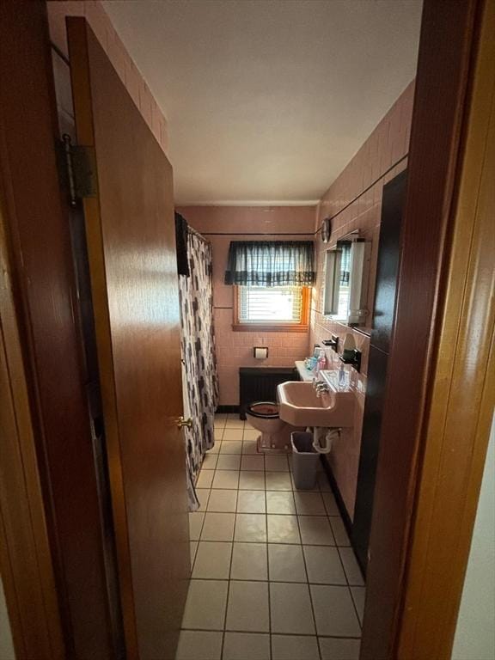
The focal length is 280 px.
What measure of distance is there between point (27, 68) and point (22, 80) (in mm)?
36

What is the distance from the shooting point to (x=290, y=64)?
109cm

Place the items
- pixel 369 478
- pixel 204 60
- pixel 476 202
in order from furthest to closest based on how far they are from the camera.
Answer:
pixel 369 478
pixel 204 60
pixel 476 202

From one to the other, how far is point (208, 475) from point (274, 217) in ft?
8.77

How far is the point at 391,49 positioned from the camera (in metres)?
1.02

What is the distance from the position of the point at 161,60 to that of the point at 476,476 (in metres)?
1.60

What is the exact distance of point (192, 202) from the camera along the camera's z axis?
9.93 ft

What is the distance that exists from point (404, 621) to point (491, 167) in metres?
0.84

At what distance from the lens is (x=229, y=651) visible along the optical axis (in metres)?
1.24

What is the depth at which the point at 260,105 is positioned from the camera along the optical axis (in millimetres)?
1348

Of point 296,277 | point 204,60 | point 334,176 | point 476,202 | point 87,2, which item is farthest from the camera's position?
point 296,277

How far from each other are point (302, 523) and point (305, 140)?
2470mm

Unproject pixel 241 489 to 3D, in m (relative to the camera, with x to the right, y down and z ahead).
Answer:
(-0.05, 1.26, 2.20)

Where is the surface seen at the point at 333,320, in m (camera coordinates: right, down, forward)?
(0.70, -0.07, 2.27)

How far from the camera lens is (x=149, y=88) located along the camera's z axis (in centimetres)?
124

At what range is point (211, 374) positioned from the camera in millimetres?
3018

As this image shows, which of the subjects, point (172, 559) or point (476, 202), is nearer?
point (476, 202)

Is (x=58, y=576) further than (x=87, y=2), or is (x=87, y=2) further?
(x=87, y=2)

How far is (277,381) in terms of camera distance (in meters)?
3.30

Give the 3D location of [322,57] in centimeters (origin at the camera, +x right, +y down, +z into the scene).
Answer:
(28, -103, 106)

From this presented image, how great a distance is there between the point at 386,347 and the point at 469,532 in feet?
3.00

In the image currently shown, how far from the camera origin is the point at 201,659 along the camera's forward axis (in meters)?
1.22

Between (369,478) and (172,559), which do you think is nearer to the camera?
(172,559)
